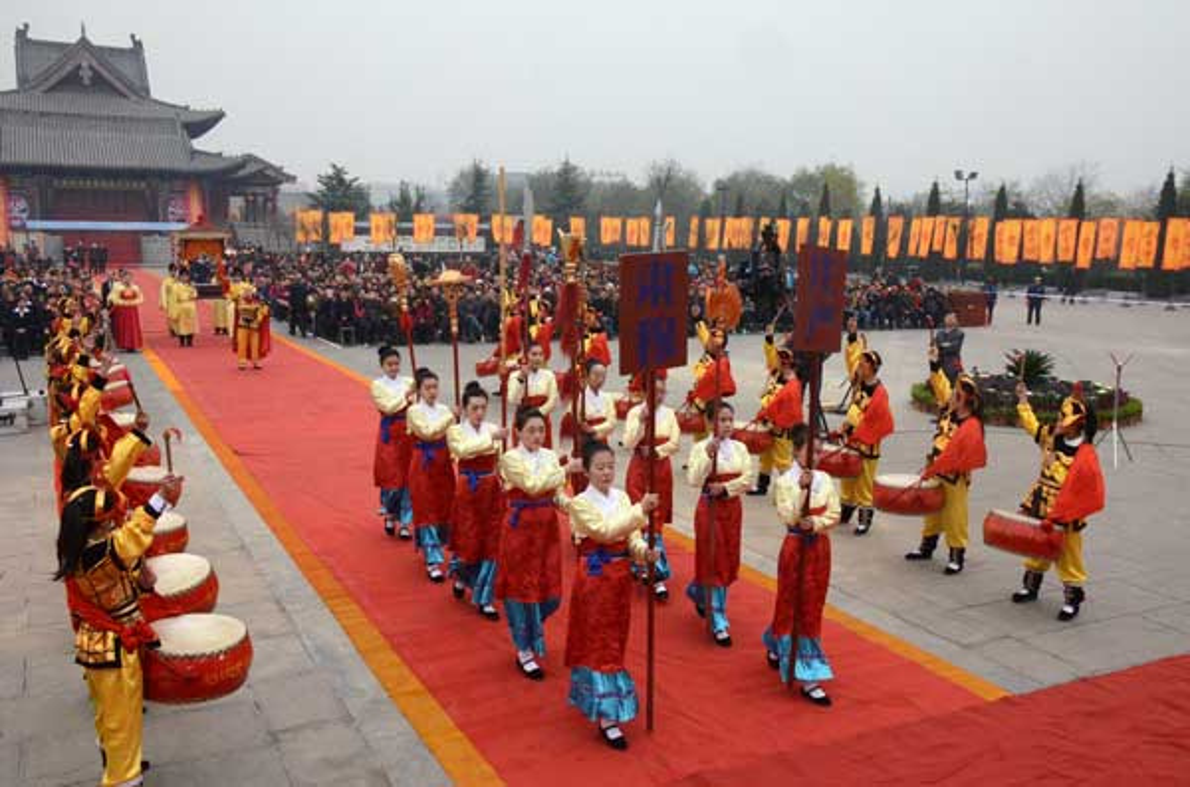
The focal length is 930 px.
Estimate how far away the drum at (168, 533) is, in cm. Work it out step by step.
Edge pixels: (169, 510), (169, 553)
Real span ≈ 28.0 cm
Span in the image = 553 − 510 = 43 px
Distance from the camera = focal length × real span / span in the image = 930 × 28.0 / 43 = 605.6 cm
